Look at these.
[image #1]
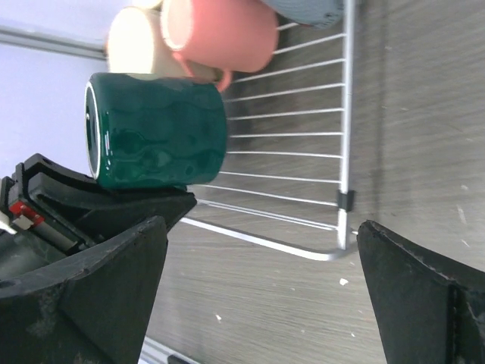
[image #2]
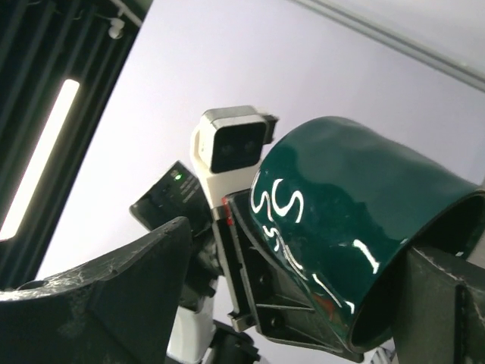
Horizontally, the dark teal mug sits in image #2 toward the right.
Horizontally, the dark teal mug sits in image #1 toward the left.
